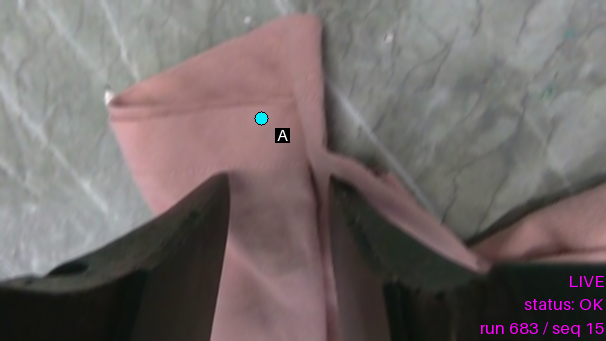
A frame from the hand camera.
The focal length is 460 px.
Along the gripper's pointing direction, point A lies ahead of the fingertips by 0.6 inches.
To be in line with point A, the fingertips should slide 0.2 inches to the left.
